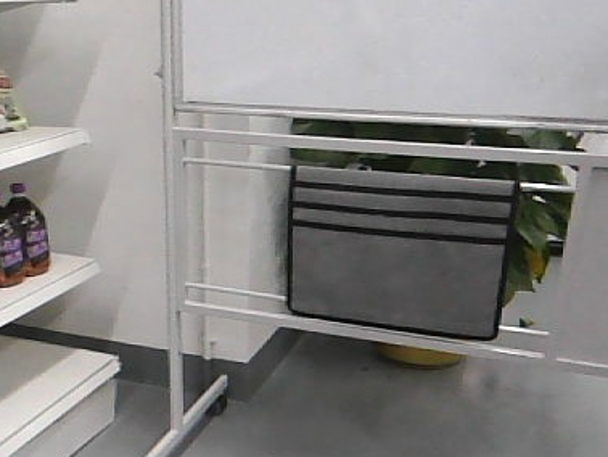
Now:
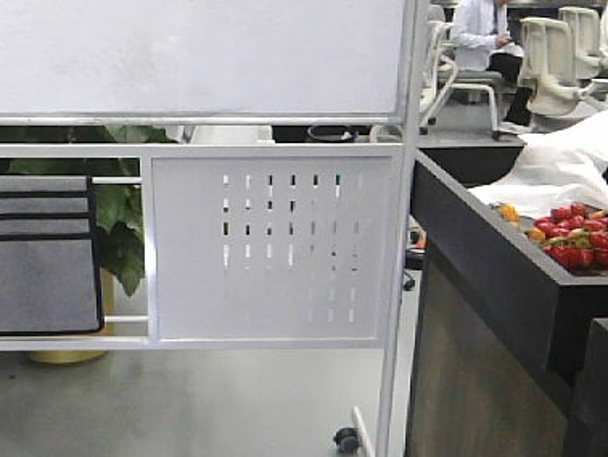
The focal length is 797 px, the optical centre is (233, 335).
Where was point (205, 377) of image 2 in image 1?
[567, 405]
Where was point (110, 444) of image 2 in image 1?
[463, 455]
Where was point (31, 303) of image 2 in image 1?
[429, 301]
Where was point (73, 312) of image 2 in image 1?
[469, 317]
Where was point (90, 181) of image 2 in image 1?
[518, 186]
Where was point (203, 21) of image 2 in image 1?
out of view
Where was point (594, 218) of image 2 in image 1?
out of view
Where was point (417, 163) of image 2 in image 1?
out of view
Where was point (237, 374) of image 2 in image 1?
[606, 408]
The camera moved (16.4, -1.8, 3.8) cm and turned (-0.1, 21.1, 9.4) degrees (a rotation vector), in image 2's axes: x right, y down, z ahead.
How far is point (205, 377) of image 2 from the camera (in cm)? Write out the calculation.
Same point in image 1: (567, 405)
Lens distortion: small
Without the rotation = (567, 405) rotated by (0.1, -21.1, -9.4) degrees = (263, 370)
Shift in x = 263 - 205 = 58 px
Pixels from centre = 263 - 233 = 30 px
Depth = (focal length × move right - pixels from centre × move ahead) / shift = (797 × 16.4 - 30 × 3.8) / 58 = (13070.8 - 114) / 58 = 12956.8 / 58 = 223.4 cm
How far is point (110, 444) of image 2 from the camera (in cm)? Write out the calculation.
Same point in image 1: (463, 455)
Lens distortion: small
Without the rotation = (463, 455) rotated by (0.1, -21.1, -9.4) degrees = (180, 435)
Shift in x = 180 - 110 = 70 px
Pixels from centre = 180 - 233 = -53 px
Depth = (focal length × move right - pixels from centre × move ahead) / shift = (797 × 16.4 - (-53) × 3.8) / 70 = (13070.8 - (-201.4)) / 70 = 13272.2 / 70 = 189.6 cm
